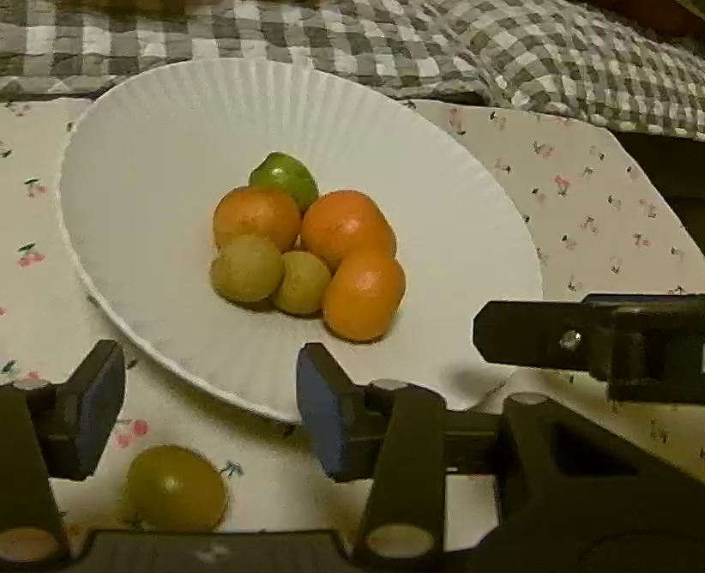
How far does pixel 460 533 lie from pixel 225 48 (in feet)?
0.915

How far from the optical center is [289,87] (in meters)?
0.326

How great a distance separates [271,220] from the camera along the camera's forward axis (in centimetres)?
25.9

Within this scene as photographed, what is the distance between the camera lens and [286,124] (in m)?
0.322

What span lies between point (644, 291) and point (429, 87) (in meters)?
0.192

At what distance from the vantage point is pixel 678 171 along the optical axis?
676 millimetres

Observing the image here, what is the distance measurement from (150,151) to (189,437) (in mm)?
129

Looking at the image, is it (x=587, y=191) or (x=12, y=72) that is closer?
(x=12, y=72)

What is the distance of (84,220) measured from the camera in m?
0.218

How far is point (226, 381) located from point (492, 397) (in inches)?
5.23

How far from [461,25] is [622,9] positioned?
25.6 cm

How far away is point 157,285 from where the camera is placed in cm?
22.7

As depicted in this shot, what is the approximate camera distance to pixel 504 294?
0.280m

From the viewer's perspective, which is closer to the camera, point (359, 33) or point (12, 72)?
point (12, 72)

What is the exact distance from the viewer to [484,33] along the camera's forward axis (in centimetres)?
51.8

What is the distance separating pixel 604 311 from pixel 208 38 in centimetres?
27.2

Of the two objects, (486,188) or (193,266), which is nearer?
(193,266)

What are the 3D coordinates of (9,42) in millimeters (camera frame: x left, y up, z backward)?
(173, 124, -276)

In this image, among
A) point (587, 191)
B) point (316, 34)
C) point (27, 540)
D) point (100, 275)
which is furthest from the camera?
point (587, 191)

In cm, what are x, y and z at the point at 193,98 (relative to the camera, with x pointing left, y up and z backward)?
(7.7, 9.2, -29.7)

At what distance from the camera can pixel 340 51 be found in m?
0.382

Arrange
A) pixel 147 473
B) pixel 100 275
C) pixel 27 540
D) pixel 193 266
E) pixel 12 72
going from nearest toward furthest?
1. pixel 27 540
2. pixel 147 473
3. pixel 100 275
4. pixel 193 266
5. pixel 12 72

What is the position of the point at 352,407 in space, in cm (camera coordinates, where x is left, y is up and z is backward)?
(-0.1, -2.1, -11.3)
